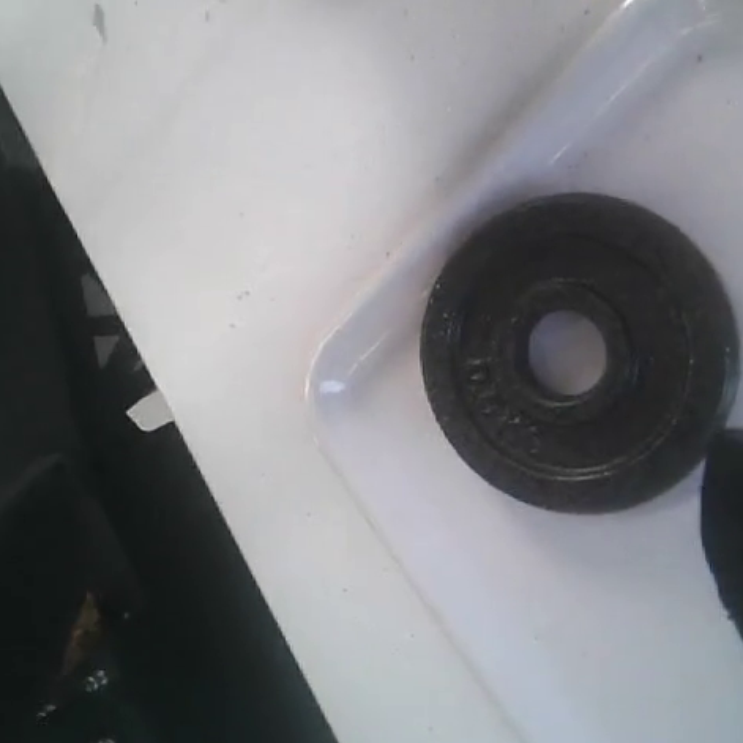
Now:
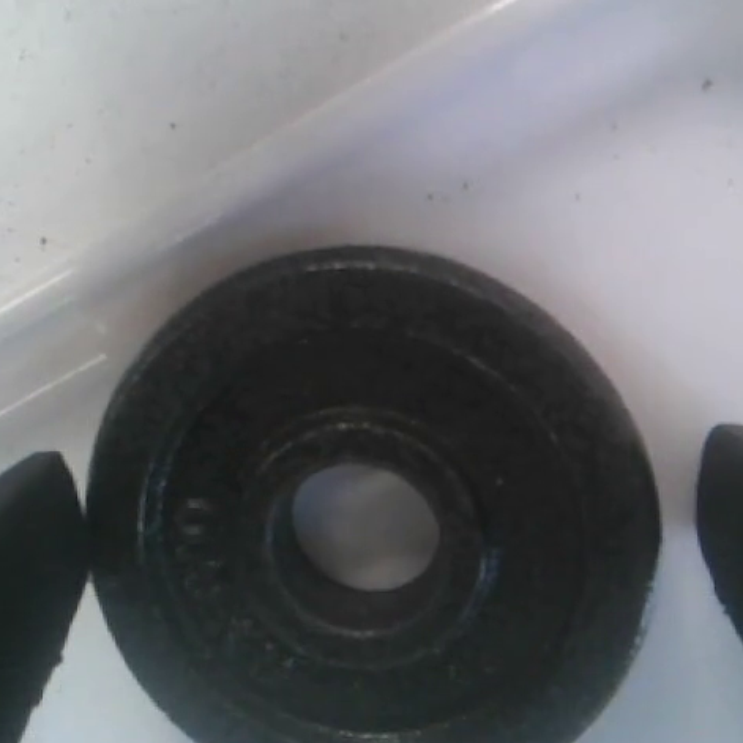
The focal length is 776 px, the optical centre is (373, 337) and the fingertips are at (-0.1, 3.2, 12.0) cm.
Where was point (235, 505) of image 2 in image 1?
[494, 352]
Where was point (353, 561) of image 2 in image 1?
[565, 381]
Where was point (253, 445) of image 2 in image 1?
[498, 317]
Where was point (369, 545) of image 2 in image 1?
[572, 371]
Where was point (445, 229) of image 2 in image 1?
[583, 179]
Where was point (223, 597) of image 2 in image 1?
[499, 408]
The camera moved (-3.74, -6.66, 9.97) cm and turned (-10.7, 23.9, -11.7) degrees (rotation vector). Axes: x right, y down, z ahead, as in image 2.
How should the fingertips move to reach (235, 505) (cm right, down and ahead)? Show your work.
Match in image 1: (494, 352)
Lens distortion: small
Corrected for the turn = (494, 352) rotated by (10.7, -23.9, 11.7) degrees = (175, 194)
Parallax in y = 194 - 505 = -311 px
Pixels from centre = 194 - 337 = -143 px
Depth = (focal length · move down - pixels from centre · move ahead) / parallax = (776 · (-6.66) - (-143) · 9.97) / (-311) = (-5168.16 - (-1425.71)) / (-311) = -3742.45 / (-311) = 12.0 cm
Right of the camera = (x - centre x) · depth / focal length = (235 - 373) · 12.0 / 776 = -2.1 cm
Down from the camera = (y - centre y) · depth / focal length = (505 - 337) · 12.0 / 776 = 2.6 cm
Offset = (right, down, depth) - fingertips = (-2.1, 2.6, 12.0) - (-0.1, 3.2, 12.0) = (-2.0, -0.6, 0.0) cm
Between the fingers? maybe
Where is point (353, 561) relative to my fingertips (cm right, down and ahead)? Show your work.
Match in image 1: (565, 381)
Lens distortion: small
Corrected for the turn = (565, 381) rotated by (10.7, -23.9, 11.7) degrees = (240, 239)
Parallax in y = 239 - 561 = -322 px
Pixels from centre = 239 - 337 = -98 px
Depth = (focal length · move down - pixels from centre · move ahead) / parallax = (776 · (-6.66) - (-98) · 9.97) / (-322) = (-5168.16 - (-977.06)) / (-322) = -4191.1 / (-322) = 13.0 cm
Right of the camera = (x - centre x) · depth / focal length = (353 - 373) · 13.0 / 776 = -0.3 cm
Down from the camera = (y - centre y) · depth / focal length = (561 - 337) · 13.0 / 776 = 3.8 cm
Offset = (right, down, depth) - fingertips = (-0.3, 3.8, 13.0) - (-0.1, 3.2, 12.0) = (-0.2, 0.6, 1.0) cm
Between the fingers? maybe
